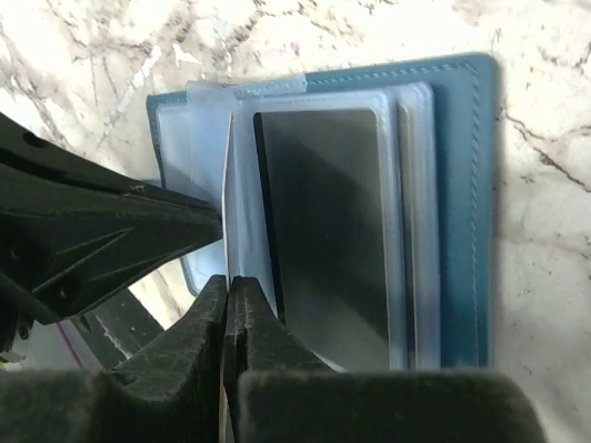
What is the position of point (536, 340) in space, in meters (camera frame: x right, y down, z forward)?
(0.061, 0.030, 0.128)

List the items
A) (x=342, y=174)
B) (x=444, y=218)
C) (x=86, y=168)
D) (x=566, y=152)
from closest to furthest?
(x=566, y=152)
(x=444, y=218)
(x=342, y=174)
(x=86, y=168)

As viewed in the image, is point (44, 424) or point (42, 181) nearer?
point (44, 424)

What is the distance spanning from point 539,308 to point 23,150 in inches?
6.85

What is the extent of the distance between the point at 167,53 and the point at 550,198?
0.165 m

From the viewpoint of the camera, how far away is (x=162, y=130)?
229mm

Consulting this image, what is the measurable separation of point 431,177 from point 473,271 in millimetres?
28

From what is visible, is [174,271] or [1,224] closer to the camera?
[1,224]

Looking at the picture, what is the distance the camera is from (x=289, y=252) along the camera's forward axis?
0.183 meters

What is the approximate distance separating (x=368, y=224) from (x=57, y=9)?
0.250m

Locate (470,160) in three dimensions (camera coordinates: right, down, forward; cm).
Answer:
(4.4, -1.5, 12.5)

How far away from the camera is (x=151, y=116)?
234 millimetres

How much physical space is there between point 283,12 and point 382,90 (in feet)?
0.153

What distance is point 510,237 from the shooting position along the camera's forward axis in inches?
4.91

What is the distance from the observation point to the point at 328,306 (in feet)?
0.573

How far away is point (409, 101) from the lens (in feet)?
0.433

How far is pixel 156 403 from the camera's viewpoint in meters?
0.040

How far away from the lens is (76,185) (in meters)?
0.177

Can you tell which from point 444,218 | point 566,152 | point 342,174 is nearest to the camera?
point 566,152

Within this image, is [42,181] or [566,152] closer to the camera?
[566,152]

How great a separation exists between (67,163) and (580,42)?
0.543 feet

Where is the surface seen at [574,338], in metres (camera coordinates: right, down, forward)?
(0.067, 0.028, 0.121)

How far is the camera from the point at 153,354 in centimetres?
8.3
